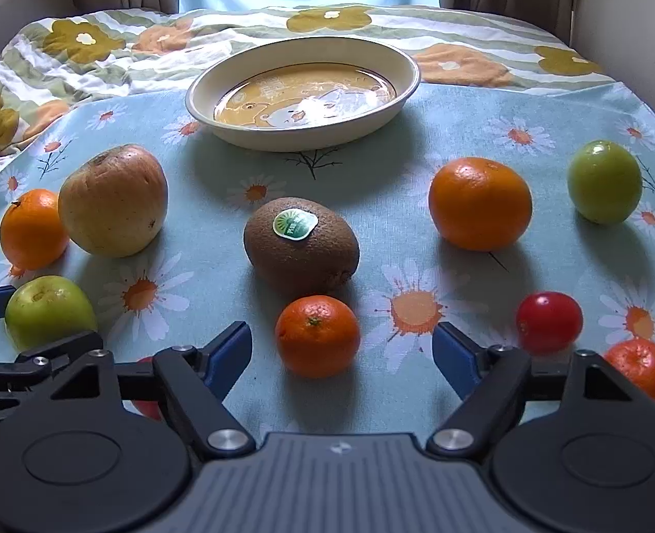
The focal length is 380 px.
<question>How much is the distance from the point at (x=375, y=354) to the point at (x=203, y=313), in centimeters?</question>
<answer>9.2 cm</answer>
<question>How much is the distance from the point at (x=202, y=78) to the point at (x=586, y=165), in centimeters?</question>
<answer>32.2 cm</answer>
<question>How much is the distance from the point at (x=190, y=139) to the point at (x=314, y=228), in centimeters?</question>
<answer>19.4 cm</answer>
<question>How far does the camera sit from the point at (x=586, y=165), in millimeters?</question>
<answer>192 mm</answer>
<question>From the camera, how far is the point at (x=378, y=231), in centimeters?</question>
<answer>22.2 cm</answer>
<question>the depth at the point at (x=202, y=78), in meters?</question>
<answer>0.312 m</answer>
